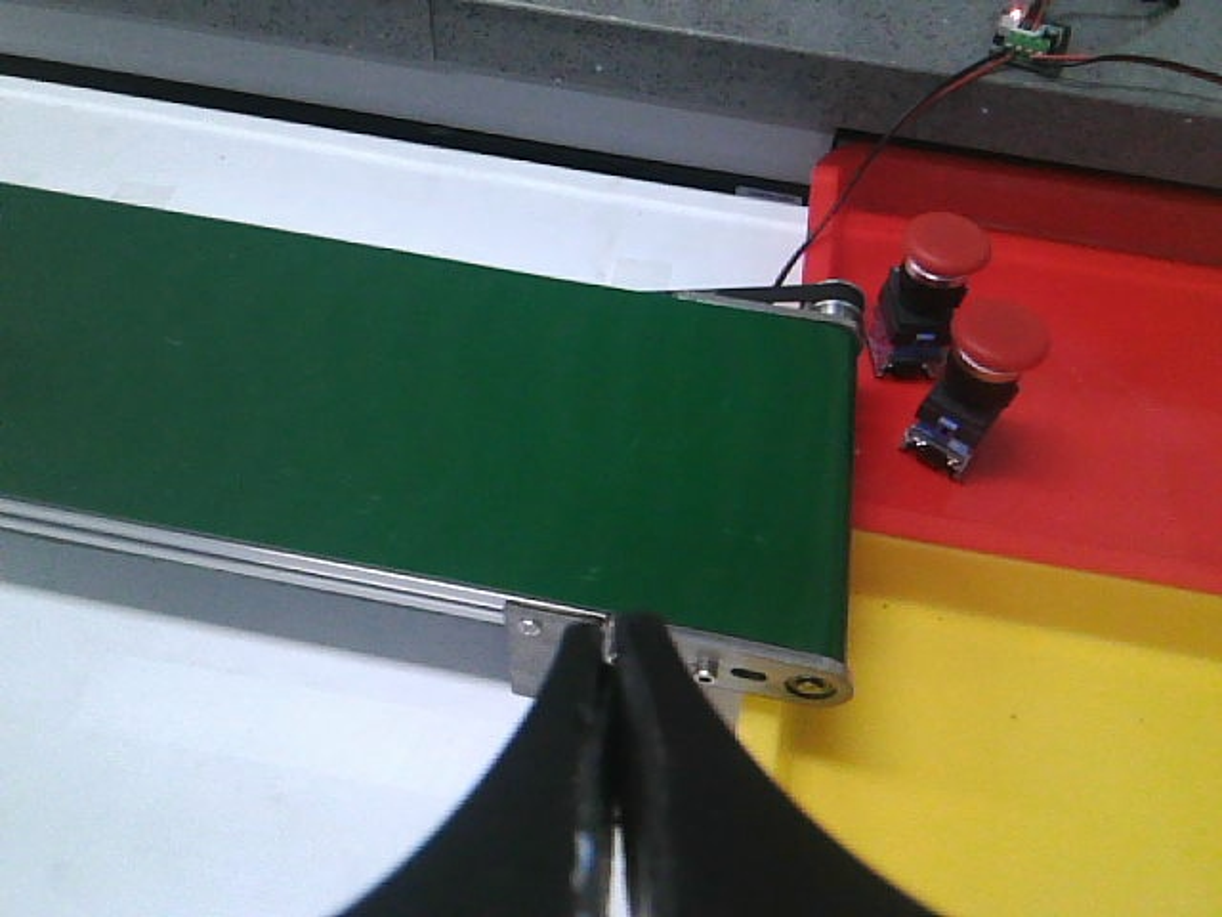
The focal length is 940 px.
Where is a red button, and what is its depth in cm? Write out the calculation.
Position in the image: (944, 243)
Edges: (904, 245), (990, 245)
Size in pixels = 990 - 904 = 86 px
True size ≈ 3.6 cm
Depth = focal length · true size / size in pixels = 940 · 3.6 / 86 = 39.3 cm
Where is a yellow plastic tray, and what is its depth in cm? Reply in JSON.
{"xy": [1020, 763], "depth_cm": 34.7}
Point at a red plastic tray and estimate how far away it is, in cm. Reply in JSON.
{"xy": [1096, 476], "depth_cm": 42.8}
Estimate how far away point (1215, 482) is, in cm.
42.9
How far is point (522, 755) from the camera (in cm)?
8.2
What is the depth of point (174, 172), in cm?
53.4
